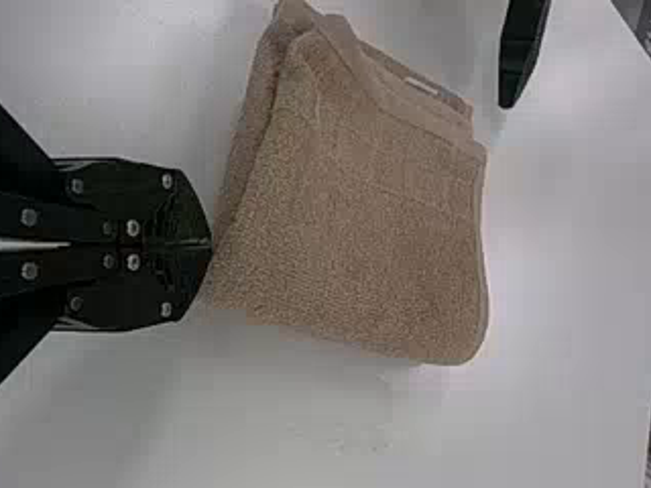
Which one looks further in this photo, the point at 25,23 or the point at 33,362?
the point at 25,23

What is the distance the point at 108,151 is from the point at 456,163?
0.709ft

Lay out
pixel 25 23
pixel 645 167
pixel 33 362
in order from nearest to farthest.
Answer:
pixel 33 362 < pixel 25 23 < pixel 645 167

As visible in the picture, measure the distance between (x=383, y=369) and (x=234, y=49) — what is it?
0.222 meters

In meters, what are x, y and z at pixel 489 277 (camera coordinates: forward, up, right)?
(0.347, -0.027, 0.132)

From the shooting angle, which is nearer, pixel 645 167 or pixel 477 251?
pixel 477 251

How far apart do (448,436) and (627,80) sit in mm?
578

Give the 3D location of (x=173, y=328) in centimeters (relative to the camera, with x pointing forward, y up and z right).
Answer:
(22.4, -4.2, -7.4)

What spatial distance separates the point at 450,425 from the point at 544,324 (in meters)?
0.139

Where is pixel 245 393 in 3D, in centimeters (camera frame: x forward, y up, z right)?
(23.3, -7.8, -4.1)

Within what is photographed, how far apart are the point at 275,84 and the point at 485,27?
0.297 m

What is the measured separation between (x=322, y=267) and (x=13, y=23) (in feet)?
0.622

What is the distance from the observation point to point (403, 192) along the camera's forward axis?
28.1cm

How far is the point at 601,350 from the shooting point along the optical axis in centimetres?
40.0

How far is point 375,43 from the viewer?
1.131ft

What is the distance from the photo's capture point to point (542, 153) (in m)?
0.431

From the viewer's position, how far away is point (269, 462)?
0.231 metres

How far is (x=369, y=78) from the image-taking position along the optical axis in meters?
0.274

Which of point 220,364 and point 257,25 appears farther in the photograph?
point 257,25

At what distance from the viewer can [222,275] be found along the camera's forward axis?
0.208 m

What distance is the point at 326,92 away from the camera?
263 millimetres

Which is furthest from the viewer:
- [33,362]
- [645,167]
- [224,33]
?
[645,167]

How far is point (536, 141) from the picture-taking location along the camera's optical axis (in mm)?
431
